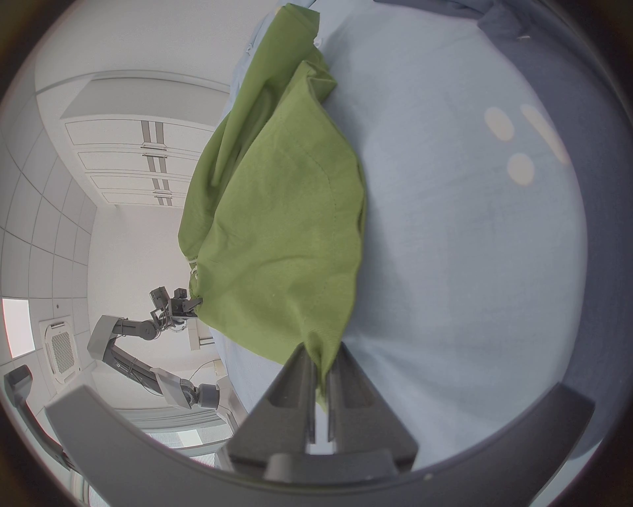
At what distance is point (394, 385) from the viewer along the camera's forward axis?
65 millimetres

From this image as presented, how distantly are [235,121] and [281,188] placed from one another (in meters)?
0.110

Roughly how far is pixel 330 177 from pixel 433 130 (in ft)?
0.179

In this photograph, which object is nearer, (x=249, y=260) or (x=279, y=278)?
(x=279, y=278)

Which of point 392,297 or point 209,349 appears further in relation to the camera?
point 209,349

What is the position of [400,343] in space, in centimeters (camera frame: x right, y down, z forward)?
(3.8, 4.0, 6.6)

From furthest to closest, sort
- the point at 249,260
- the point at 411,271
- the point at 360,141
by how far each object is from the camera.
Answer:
the point at 249,260 → the point at 360,141 → the point at 411,271

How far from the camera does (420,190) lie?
0.061 meters

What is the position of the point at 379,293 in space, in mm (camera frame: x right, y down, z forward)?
(30, 19, 76)

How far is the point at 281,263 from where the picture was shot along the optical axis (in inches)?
4.84

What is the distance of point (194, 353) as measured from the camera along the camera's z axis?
2.385m

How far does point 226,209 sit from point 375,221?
0.137m

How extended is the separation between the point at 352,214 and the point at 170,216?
9.751ft

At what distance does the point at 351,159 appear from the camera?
0.080 metres

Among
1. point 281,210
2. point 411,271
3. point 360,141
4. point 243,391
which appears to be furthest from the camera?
point 243,391

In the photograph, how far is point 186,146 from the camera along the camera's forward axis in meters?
1.062

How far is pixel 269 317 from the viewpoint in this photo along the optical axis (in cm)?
13.3

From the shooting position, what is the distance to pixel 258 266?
6.01 inches

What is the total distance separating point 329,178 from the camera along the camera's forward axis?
0.285 feet

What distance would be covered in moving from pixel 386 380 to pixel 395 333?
0.026m

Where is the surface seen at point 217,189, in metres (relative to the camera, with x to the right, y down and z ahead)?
(-0.138, -0.090, 0.212)

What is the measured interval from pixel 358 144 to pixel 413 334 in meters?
0.101
